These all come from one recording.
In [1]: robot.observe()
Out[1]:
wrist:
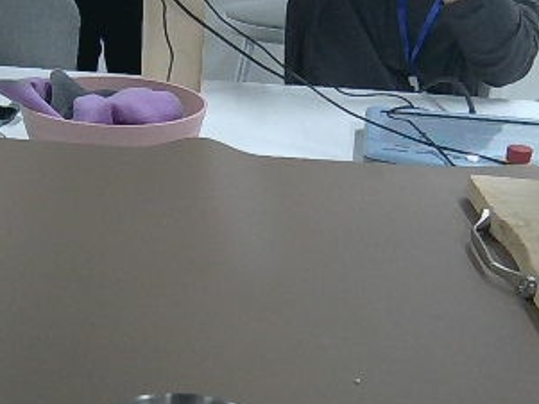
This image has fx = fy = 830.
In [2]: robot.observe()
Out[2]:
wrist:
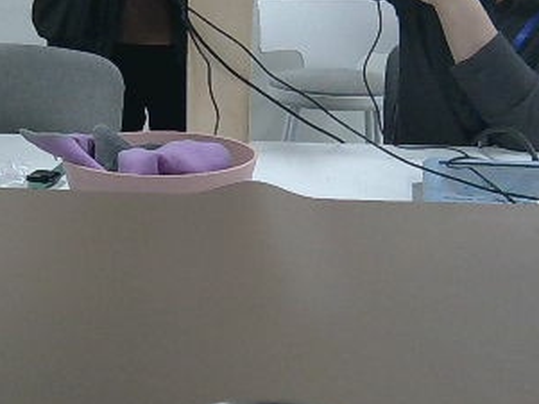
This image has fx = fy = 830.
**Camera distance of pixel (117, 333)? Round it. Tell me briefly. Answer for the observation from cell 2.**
Maybe 42 centimeters.

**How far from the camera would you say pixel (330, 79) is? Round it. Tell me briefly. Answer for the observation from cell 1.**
Close to 148 centimeters.

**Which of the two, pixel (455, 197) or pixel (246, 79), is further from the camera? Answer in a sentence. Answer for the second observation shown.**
It would be pixel (246, 79).

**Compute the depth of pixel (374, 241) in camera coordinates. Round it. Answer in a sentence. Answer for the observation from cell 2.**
It's 58 centimeters away.

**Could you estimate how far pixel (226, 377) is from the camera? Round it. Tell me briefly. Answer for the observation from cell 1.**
Roughly 40 centimeters.

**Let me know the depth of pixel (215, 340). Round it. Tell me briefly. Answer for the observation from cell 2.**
Around 42 centimeters.

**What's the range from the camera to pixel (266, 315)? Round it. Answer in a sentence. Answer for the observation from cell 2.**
Its depth is about 45 centimeters.

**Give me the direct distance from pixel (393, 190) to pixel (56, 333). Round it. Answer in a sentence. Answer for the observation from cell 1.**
They're about 33 centimeters apart.

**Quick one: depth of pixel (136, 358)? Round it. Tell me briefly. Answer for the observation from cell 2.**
About 39 centimeters from the camera.

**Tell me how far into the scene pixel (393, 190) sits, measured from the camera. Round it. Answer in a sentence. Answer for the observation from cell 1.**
The depth is 67 centimeters.

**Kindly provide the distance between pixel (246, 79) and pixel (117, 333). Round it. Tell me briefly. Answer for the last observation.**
Estimated: 86 centimeters.

